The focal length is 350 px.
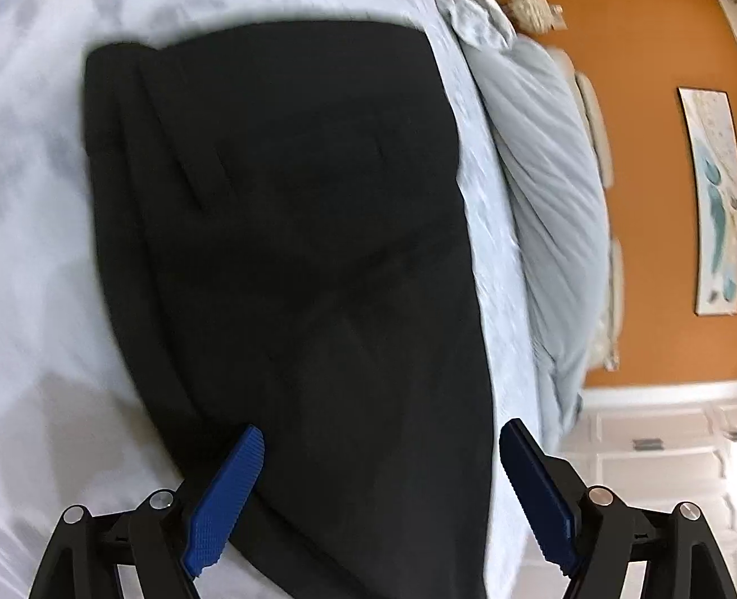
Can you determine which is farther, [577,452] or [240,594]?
[577,452]

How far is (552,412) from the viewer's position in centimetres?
119.6

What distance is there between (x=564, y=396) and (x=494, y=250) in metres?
0.935

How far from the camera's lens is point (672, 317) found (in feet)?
5.370

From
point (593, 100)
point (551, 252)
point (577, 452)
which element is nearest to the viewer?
point (551, 252)

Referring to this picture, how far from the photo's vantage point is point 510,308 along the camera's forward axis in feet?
2.300

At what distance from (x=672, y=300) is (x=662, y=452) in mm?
1002

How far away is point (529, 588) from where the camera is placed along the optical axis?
1.126 m

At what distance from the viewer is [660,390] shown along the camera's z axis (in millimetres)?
1849

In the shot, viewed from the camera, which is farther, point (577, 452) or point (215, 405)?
point (577, 452)

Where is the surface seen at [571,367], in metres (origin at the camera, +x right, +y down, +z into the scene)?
(0.724, 0.229, 1.087)

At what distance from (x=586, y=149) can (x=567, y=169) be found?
4.34 inches

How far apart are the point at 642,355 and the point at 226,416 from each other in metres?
2.607

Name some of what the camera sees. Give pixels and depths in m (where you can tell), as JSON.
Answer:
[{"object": "black pants", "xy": [315, 273]}, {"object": "bunched grey duvet", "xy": [557, 200], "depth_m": 0.781}]

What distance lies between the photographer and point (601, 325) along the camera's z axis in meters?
1.731

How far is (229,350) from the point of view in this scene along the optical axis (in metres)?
0.131

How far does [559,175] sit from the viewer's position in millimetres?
754

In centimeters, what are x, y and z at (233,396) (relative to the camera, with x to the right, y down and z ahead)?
(-5.4, 3.7, 12.8)
